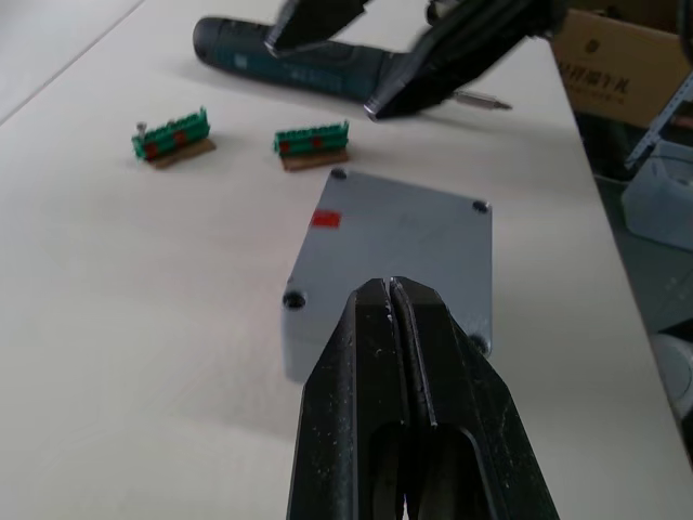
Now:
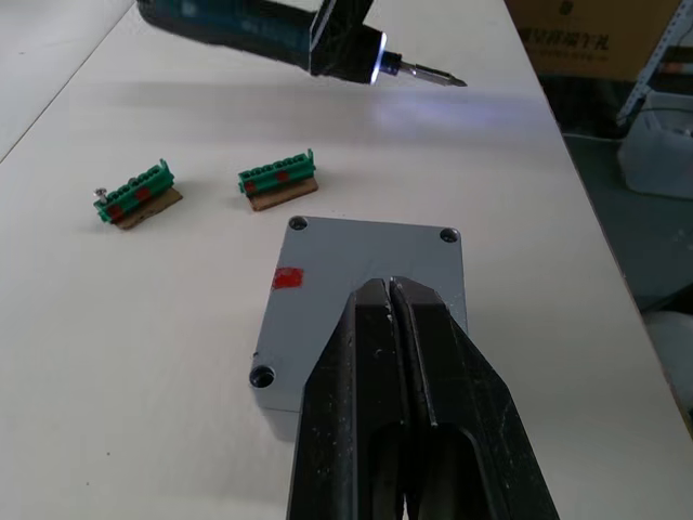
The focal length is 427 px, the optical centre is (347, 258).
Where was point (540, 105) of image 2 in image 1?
[567, 119]
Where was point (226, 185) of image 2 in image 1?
[260, 144]
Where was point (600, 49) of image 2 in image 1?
[619, 91]
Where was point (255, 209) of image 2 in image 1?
[286, 169]
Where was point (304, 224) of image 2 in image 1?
[344, 176]
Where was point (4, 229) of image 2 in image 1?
[38, 151]
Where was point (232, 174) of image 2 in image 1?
[267, 135]
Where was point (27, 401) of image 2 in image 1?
[46, 310]
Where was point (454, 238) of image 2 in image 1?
[485, 210]
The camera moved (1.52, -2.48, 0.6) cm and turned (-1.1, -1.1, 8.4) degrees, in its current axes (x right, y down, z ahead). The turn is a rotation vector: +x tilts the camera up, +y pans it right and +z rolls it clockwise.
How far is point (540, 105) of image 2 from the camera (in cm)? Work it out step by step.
Same point in image 1: (567, 119)
Lens distortion: small
With the camera's turn undone = (567, 119) rotated by (1.1, 1.1, -8.4) degrees = (555, 77)
Disparity in y = 77 - 105 = -28 px
Pixels from centre = 77 - 258 = -181 px
Depth = (focal length × move down - pixels from centre × move ahead) / disparity = (427 × (-2.48) - (-181) × 0.6) / (-28) = (-1058.96 - (-108.6)) / (-28) = -950.36 / (-28) = 33.9 cm
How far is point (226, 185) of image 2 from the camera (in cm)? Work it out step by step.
Same point in image 1: (260, 144)
Lens distortion: small
With the camera's turn undone = (260, 144) rotated by (1.1, 1.1, -8.4) degrees = (252, 149)
Disparity in y = 149 - 185 = -36 px
Pixels from centre = 149 - 258 = -109 px
Depth = (focal length × move down - pixels from centre × move ahead) / disparity = (427 × (-2.48) - (-109) × 0.6) / (-36) = (-1058.96 - (-65.4)) / (-36) = -993.56 / (-36) = 27.6 cm
